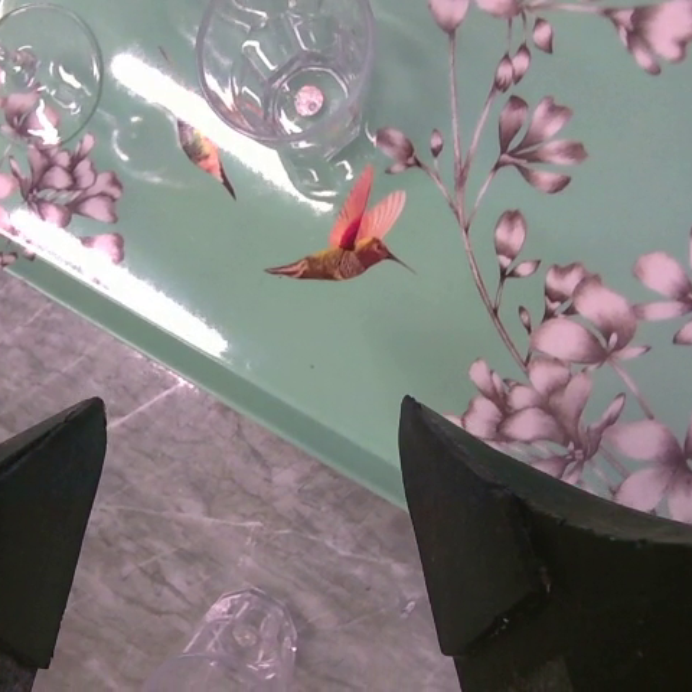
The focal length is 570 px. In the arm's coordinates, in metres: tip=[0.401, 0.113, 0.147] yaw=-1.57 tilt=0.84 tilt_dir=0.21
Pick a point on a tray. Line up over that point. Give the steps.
Tray: pixel (554, 317)
Going straight down, the gripper lands at: (320, 365)
Gap right in the image ~ 0.103 m
Gap up in the image ~ 0.023 m
Image right, in the arm's axes = (cos(yaw), sin(yaw)) = (cos(-1.57), sin(-1.57)) = (0.001, -1.000)
Image up, in the arm's axes = (-sin(yaw), cos(yaw)) = (1.000, 0.001)
Move = gap right * image right + gap up * image up = 0.103 * (0.001, -1.000) + 0.023 * (1.000, 0.001) = (0.023, -0.103) m
New position = tip + move = (0.401, 0.113) + (0.023, -0.103) = (0.424, 0.010) m
Distance to move = sqrt(0.023**2 + (-0.103)**2) = 0.106 m
Lined up before the move (within 0.02 m)? 0.106 >= 0.02, so no
